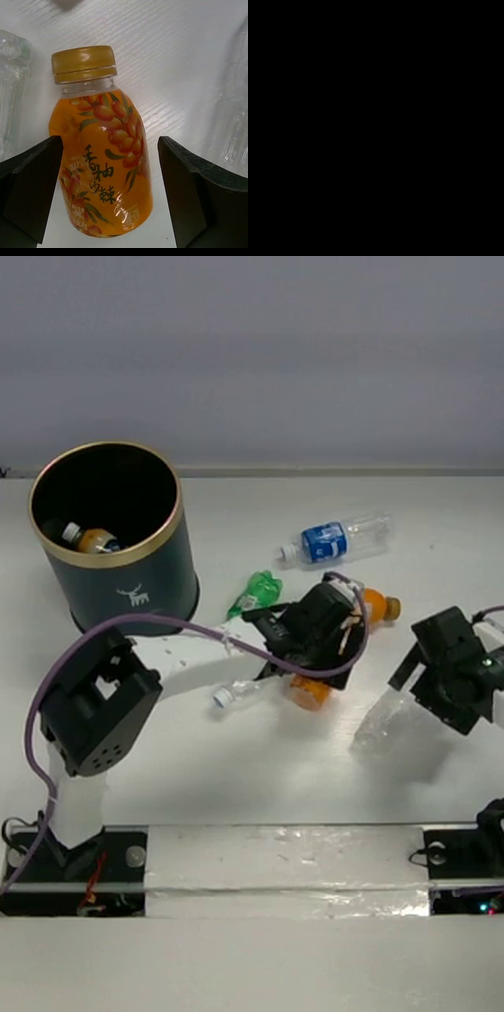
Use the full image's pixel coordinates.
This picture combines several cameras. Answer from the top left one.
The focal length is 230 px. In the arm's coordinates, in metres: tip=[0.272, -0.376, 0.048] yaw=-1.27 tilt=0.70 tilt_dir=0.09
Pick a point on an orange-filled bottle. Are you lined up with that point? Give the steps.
Orange-filled bottle: at (102, 165)
Where the gripper would land if it went straight down: (109, 140)
Error right in the picture ~ -0.007 m
Error up in the picture ~ -0.007 m
Picture right, in the arm's axes = (cos(yaw), sin(yaw)) = (cos(-1.27), sin(-1.27)) = (0.296, -0.955)
Picture up, in the arm's axes = (-sin(yaw), cos(yaw)) = (0.955, 0.296)
Move = error right * picture right + error up * picture up = -0.007 * (0.296, -0.955) + (-0.007) * (0.955, 0.296) = (-0.009, 0.005) m
Goal = tip + move = (0.272, -0.376) + (-0.009, 0.005) = (0.263, -0.371) m
Distance to move = sqrt((-0.009)**2 + 0.005**2) = 0.010 m
Lined up (within 0.02 m)? 0.010 < 0.02, so yes
